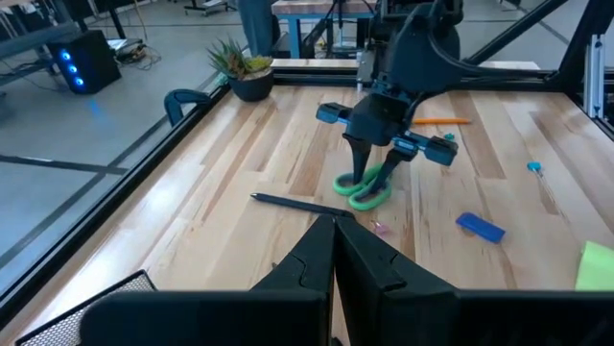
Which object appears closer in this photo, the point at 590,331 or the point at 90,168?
the point at 590,331

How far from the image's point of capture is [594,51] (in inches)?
22.21

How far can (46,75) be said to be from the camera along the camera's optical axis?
11.456 ft

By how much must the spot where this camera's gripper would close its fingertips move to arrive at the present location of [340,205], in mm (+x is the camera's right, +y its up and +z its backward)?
(32, -21, -312)

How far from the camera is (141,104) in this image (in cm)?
278.3

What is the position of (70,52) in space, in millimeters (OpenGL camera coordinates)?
(-2139, 1103, -2757)

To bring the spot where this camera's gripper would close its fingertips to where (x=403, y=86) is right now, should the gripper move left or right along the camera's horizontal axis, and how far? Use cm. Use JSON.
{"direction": "right", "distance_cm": 8.9}

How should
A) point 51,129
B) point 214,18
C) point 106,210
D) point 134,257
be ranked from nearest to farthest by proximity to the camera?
point 134,257, point 106,210, point 51,129, point 214,18

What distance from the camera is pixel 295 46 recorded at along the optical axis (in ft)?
5.581

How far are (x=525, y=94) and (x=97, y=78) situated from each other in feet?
11.683

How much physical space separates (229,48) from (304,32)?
126.7 centimetres

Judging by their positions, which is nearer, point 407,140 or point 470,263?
point 470,263

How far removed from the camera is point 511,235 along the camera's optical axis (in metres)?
0.362

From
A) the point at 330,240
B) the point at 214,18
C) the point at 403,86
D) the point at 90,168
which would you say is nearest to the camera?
the point at 330,240

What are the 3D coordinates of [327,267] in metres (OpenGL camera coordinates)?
(0.004, -0.020, -0.067)

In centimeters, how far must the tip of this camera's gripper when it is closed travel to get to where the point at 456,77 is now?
25.5

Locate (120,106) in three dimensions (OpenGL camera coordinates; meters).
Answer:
(-1.698, 0.623, -2.776)

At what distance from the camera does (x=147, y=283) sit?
33.8 cm

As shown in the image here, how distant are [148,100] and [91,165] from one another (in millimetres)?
977

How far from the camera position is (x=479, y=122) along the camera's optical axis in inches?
22.22

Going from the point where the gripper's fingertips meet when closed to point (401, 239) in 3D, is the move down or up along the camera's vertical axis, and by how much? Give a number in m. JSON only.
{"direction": "down", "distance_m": 0.057}

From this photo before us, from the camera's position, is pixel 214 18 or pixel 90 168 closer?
pixel 90 168

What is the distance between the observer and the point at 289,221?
0.403 meters

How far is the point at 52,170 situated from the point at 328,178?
2381 millimetres

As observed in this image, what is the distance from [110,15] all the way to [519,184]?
15.455 ft

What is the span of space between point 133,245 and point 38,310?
4.16 inches

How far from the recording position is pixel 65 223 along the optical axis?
1670mm
